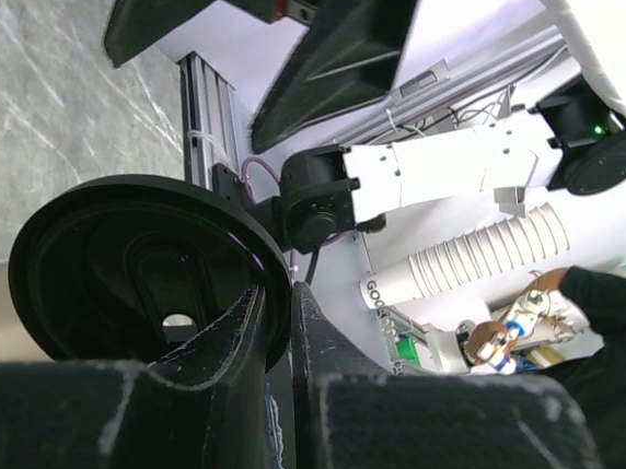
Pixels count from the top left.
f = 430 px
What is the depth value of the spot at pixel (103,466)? Looks like 0.029 m.
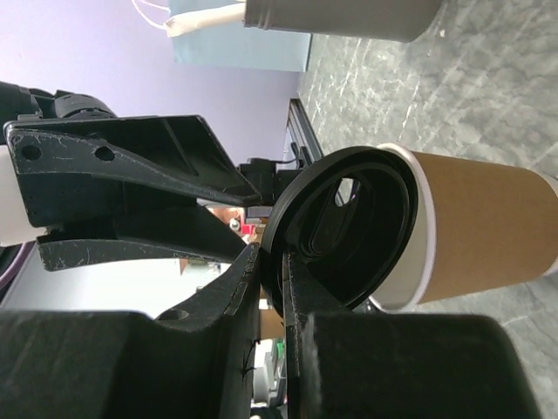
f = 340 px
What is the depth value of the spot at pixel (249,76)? Looks like 0.814 m.
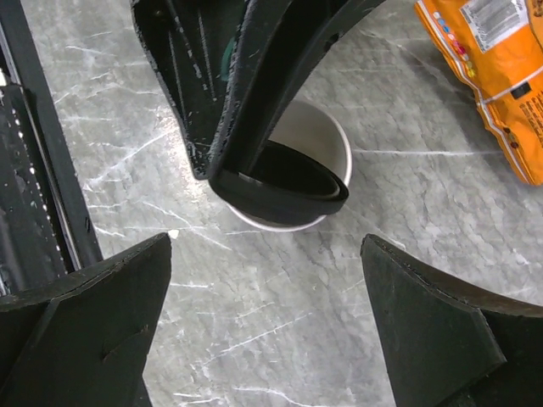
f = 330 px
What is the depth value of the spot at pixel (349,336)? Looks like 0.294 m.
